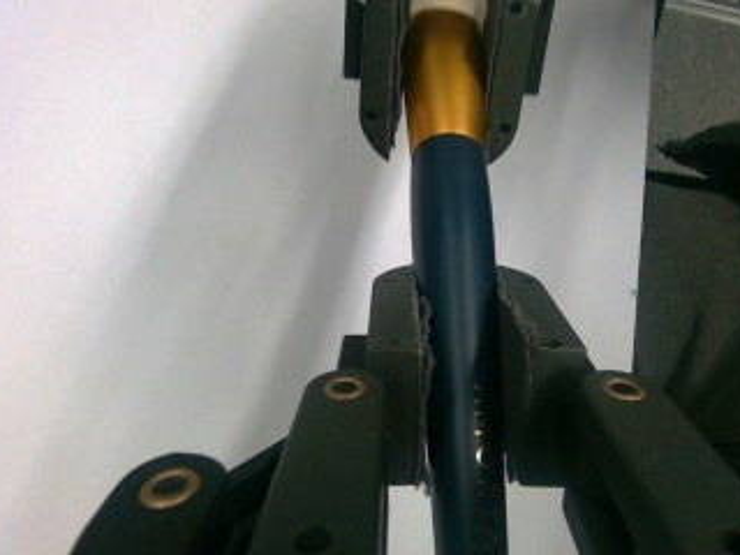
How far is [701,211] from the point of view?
334 millimetres

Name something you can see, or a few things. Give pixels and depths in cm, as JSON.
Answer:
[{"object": "dark blue handle", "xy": [452, 243], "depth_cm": 9.3}]

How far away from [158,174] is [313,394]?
20.0 centimetres

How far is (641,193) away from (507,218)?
69 mm

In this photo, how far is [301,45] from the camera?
0.27m

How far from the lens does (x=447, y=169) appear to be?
0.10m

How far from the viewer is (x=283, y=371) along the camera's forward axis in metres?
0.20

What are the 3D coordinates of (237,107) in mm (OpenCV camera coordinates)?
(-65, -84, 252)

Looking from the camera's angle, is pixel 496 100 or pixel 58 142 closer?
pixel 496 100

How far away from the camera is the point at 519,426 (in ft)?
0.25

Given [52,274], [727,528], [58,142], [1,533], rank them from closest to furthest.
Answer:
[727,528]
[1,533]
[52,274]
[58,142]

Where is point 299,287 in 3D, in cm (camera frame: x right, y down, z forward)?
(-2.9, 0.4, 21.6)

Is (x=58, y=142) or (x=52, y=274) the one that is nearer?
(x=52, y=274)

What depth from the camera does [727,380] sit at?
293mm

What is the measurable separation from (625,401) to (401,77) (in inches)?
3.12

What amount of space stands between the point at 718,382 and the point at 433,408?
0.30 m

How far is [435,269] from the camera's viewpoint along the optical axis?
93 millimetres

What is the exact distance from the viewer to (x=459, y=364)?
87 millimetres
